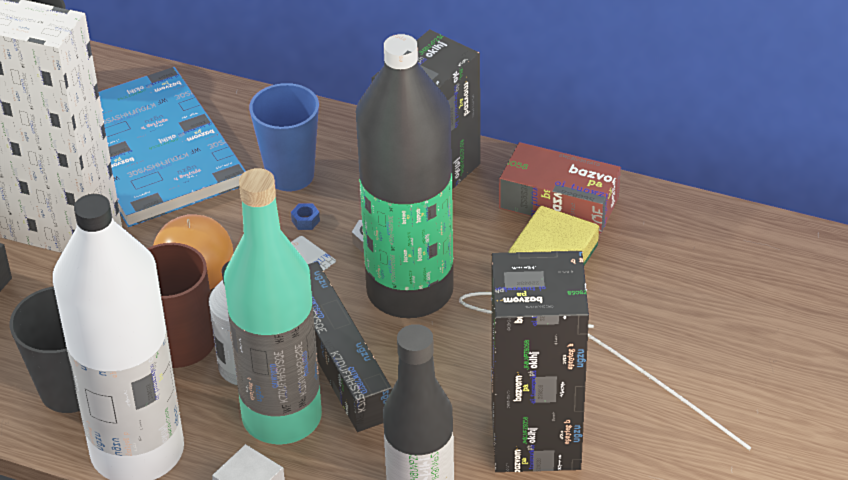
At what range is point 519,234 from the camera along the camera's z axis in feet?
6.933

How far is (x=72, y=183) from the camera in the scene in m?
2.026

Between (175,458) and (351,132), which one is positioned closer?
(175,458)

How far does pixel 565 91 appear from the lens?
7.859ft

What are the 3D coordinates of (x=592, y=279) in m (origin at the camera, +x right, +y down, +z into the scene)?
(0.169, 0.040, 2.064)

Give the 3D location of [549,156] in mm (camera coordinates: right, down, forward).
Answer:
(130, -87, 2132)

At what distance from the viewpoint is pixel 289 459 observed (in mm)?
1906

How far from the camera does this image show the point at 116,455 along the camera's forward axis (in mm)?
1863

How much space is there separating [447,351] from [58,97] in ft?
1.462

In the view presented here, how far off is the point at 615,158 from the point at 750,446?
61.0 centimetres

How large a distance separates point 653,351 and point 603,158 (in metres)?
0.496

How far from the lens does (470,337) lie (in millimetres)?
2011

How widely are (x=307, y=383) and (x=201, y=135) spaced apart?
16.87 inches

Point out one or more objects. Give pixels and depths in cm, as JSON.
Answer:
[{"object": "bottle", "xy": [418, 414], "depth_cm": 173.2}, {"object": "box", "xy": [538, 360], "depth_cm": 178.3}]

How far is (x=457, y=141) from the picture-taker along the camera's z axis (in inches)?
83.70

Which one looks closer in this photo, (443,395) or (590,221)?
(443,395)

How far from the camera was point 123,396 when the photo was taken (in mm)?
1805

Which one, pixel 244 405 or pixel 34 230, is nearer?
pixel 244 405
